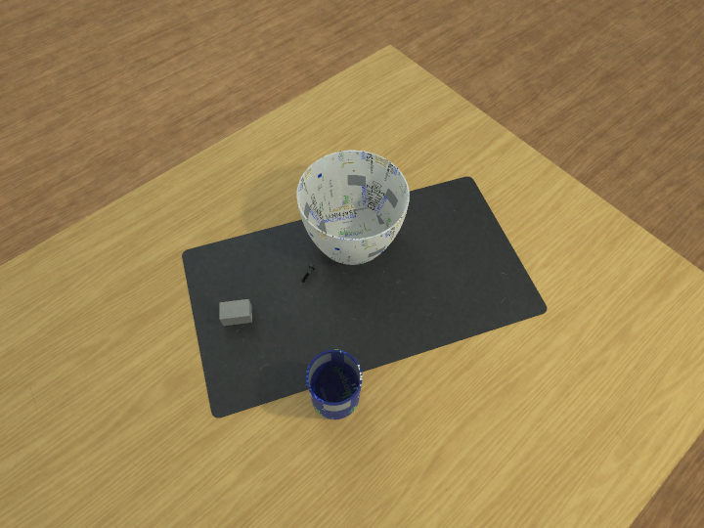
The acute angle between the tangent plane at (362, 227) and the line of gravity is 90 deg.
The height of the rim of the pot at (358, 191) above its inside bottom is 102 mm.
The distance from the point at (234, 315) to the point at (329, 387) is 164 mm.
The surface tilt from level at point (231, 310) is 0 deg.
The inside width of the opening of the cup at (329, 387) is 61 mm.
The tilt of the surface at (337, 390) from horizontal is 0 deg.
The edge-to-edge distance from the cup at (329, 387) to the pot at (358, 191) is 143 mm.
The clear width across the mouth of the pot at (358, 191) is 152 mm.
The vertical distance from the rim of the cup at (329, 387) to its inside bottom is 73 mm.
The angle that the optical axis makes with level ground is 60 deg.
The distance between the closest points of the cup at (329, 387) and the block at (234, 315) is 125 mm.
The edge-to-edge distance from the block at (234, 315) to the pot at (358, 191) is 123 mm.
